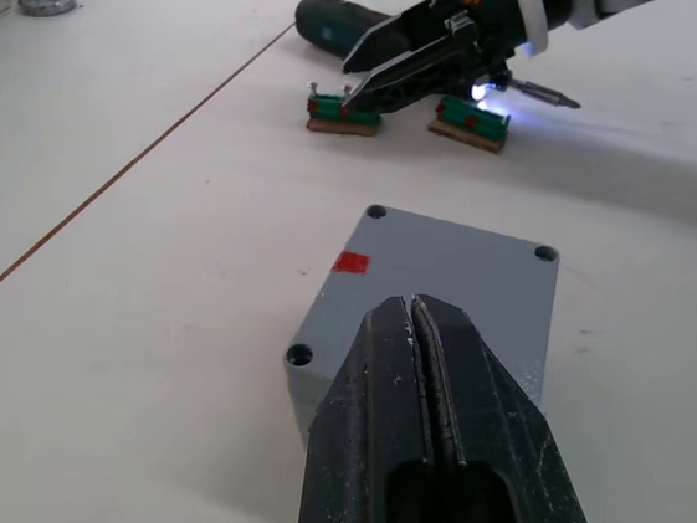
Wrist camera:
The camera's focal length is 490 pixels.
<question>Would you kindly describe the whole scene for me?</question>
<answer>A closed gripper is in the foreground, in front of a box with round holes at its corners, on a pale surface. Farther back, another robotic gripper is near two small green pieces on brown bases and a dark tool with a pointed metal tip. A thin reddish-brown line runs across the surface on the left.</answer>
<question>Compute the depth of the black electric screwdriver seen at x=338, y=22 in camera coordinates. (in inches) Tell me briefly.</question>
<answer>Its depth is about 14.4 inches.</answer>
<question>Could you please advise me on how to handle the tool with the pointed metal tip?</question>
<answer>Please hold it by its thick handle and keep the pointed tip directed away from people and delicate surfaces.</answer>
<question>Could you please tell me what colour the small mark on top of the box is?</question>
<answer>The small mark on top of the box is red.</answer>
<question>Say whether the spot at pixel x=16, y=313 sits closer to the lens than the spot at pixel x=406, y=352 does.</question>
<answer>No</answer>
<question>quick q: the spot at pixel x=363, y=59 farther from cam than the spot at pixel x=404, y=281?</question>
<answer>Yes</answer>
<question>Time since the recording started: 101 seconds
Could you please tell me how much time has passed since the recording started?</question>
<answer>101 seconds have passed since the recording started.</answer>
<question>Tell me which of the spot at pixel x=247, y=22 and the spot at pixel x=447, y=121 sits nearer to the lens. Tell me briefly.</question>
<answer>It's the spot at pixel x=447, y=121.</answer>
